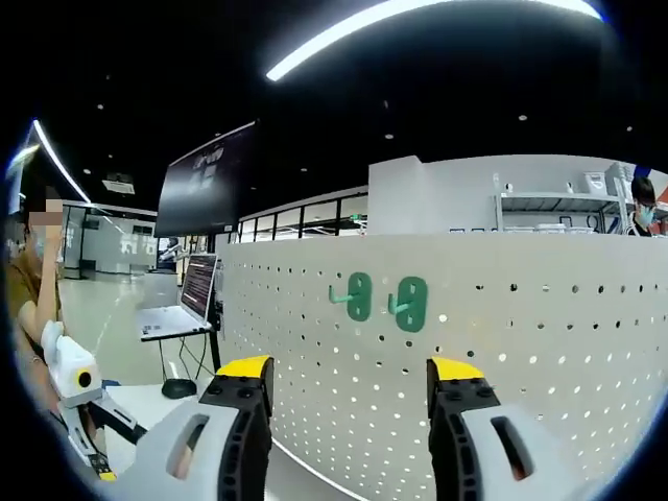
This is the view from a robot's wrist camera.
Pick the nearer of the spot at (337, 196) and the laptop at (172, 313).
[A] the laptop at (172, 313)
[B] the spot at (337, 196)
[A]

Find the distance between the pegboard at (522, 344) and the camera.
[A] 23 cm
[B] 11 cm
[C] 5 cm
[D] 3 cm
[B]

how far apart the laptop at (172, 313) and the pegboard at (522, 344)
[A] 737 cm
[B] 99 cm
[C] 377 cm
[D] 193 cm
[B]

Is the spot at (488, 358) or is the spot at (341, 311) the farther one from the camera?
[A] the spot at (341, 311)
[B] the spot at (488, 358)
[A]

